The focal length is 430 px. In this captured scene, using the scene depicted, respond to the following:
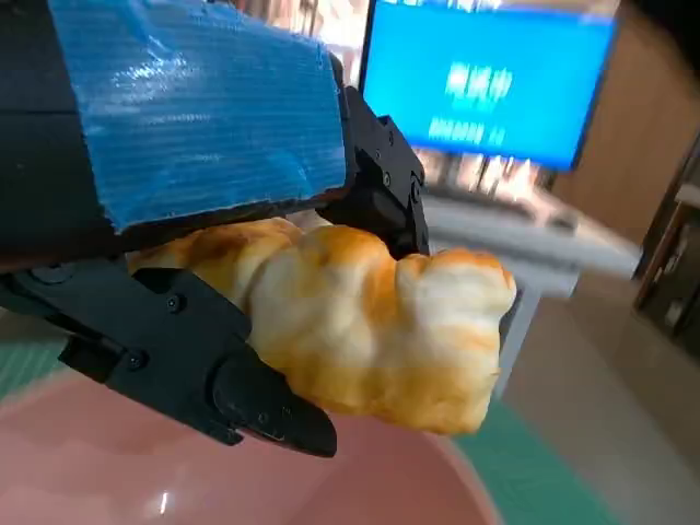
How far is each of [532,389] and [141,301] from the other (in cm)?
205.9

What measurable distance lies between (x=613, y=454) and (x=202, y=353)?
1916mm

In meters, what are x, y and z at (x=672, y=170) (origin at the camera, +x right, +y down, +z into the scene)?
(2.305, -0.679, 3.024)

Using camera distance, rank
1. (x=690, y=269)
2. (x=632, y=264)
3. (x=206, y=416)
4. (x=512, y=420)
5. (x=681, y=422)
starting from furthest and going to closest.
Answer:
(x=690, y=269), (x=681, y=422), (x=632, y=264), (x=512, y=420), (x=206, y=416)

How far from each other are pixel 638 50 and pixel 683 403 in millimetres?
2423

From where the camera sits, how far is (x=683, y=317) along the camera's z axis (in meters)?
2.50

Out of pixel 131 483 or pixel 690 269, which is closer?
pixel 131 483

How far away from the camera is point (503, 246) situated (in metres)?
1.06

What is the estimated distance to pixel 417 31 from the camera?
1.06 meters

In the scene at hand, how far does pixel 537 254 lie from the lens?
41.63 inches

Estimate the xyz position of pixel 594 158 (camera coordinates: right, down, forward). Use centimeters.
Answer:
(189.5, -82.8, 328.1)

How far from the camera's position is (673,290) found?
2632 millimetres

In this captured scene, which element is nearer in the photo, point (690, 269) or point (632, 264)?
point (632, 264)

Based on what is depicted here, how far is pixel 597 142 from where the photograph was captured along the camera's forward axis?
324.9cm

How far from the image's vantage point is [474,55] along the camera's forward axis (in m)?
1.06

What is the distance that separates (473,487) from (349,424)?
7.0cm

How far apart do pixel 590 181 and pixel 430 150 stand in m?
2.76

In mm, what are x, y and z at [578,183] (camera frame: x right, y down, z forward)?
(1815, -650, 3371)

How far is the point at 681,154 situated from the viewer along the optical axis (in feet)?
9.79

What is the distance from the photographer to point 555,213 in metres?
1.19

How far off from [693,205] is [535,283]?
238.6 centimetres

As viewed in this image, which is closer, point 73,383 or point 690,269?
point 73,383

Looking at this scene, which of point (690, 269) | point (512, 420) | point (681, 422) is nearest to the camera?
point (512, 420)
